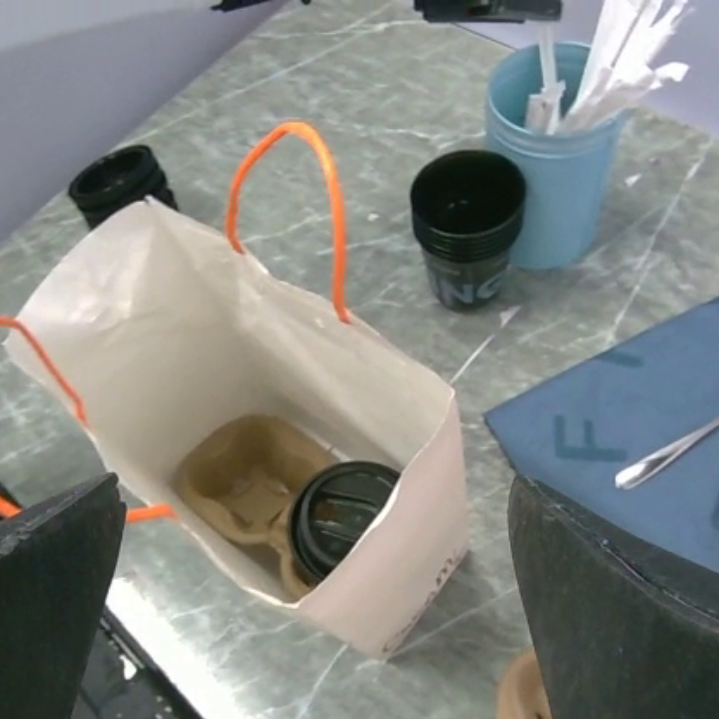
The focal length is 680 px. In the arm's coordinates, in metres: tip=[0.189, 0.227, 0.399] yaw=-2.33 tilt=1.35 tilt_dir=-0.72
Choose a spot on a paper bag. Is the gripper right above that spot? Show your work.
Paper bag: pixel (175, 337)
Where the gripper would land: (429, 678)
Offset right in the image ≈ -0.141 m
Offset up in the image ≈ 0.190 m
Image right, in the arm's axes = (cos(yaw), sin(yaw)) = (cos(-2.33), sin(-2.33)) = (-0.688, -0.725)
Image up, in the arm's axes = (-sin(yaw), cos(yaw)) = (0.725, -0.688)
Move = offset right × image right + offset up × image up = -0.141 × (-0.688, -0.725) + 0.190 × (0.725, -0.688) = (0.235, -0.028) m
Target = tip + move = (0.189, 0.227) + (0.235, -0.028) = (0.424, 0.199) m
Length of the move = √(0.235² + (-0.028)²) = 0.237 m
Lined up (within 0.02 m)? 0.237 ≥ 0.02, so no
